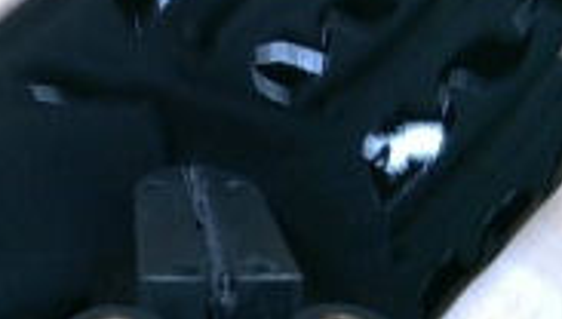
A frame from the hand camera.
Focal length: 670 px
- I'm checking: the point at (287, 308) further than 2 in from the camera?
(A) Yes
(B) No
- (A) Yes
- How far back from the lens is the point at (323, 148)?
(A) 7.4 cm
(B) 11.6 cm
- (B) 11.6 cm
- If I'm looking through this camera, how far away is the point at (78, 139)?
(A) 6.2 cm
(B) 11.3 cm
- (B) 11.3 cm
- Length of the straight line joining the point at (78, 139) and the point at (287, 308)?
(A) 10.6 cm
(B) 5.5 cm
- (B) 5.5 cm
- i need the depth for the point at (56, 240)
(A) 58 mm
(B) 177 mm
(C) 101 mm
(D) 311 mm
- (C) 101 mm
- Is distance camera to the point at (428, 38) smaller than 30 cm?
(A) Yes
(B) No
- (A) Yes
